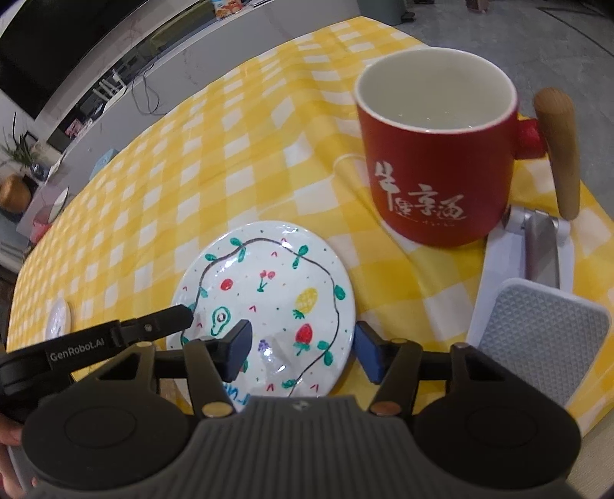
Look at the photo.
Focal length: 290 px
Question: Checking: how far is the small white dish seen at x=60, y=319 from my camera right now? Answer in a sentence.
Answer: The estimated depth of the small white dish seen at x=60, y=319 from the camera is 31.9cm.

Question: What's the range from the camera to the red mug seen at x=434, y=154? Answer in a sentence.
Answer: Measured from the camera, the red mug seen at x=434, y=154 is 10.1cm away.

Question: Quick one: depth of point x=241, y=268? Answer in a sentence.
Answer: Looking through the camera, point x=241, y=268 is about 21.0cm away.

Question: What's the distance from my viewpoint to the vine seen at x=337, y=307? Answer in a sentence.
Answer: The vine seen at x=337, y=307 appears at a camera distance of 16.8cm.

Question: Between point x=245, y=366 and point x=308, y=95, which is at greater depth? Answer in a sentence.
Answer: Between point x=245, y=366 and point x=308, y=95, the one lying at greater depth is point x=308, y=95.

Question: Looking at this photo, what's the depth of point x=335, y=15? Answer in a sentence.
Answer: The distance between the lens and point x=335, y=15 is 112.4cm.

Question: Is it more than 300cm from the camera to point x=216, y=64? Return a boolean.
Answer: False

